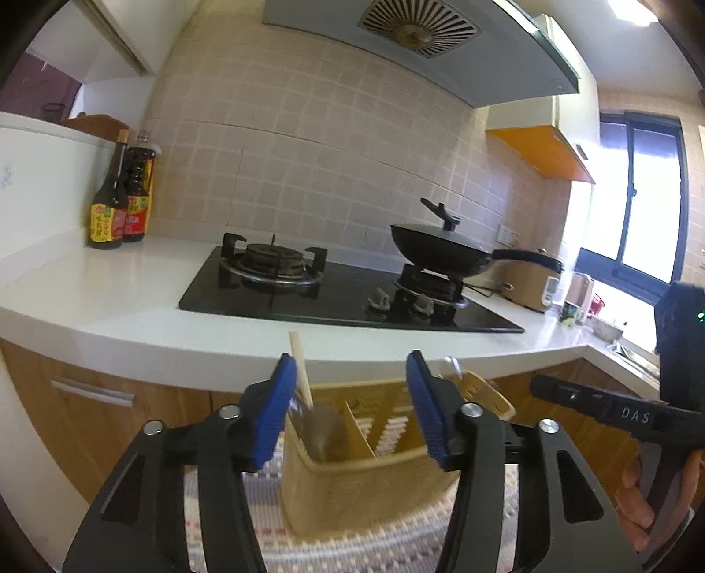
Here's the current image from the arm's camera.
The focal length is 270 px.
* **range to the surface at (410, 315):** 47.2 cm
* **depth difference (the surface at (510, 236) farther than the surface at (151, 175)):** 62.4 cm
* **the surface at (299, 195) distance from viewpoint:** 77.2 cm
